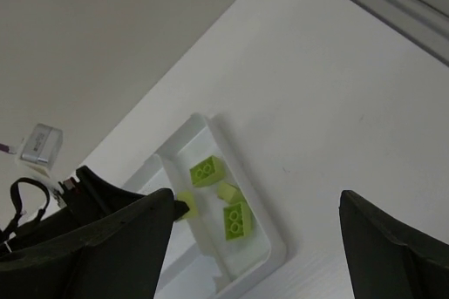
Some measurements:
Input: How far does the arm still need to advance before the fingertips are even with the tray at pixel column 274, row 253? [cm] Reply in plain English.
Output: 8.9 centimeters along the approach axis.
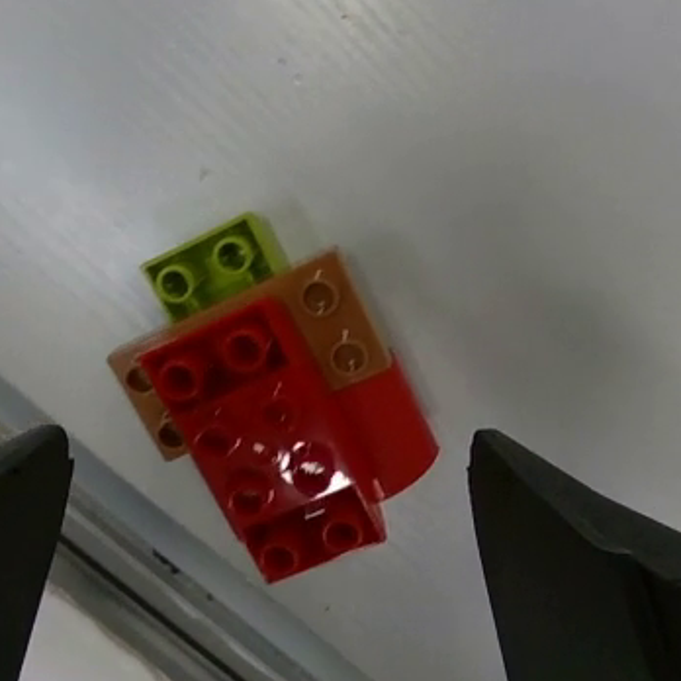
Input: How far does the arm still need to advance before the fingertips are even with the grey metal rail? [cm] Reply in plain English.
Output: 1.6 centimeters along the approach axis.
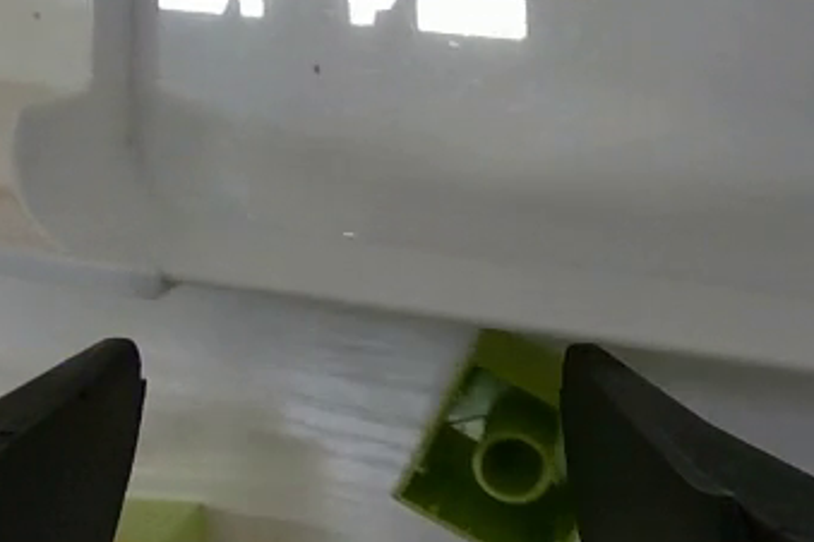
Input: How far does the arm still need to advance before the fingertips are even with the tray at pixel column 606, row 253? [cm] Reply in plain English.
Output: 2.5 centimeters along the approach axis.
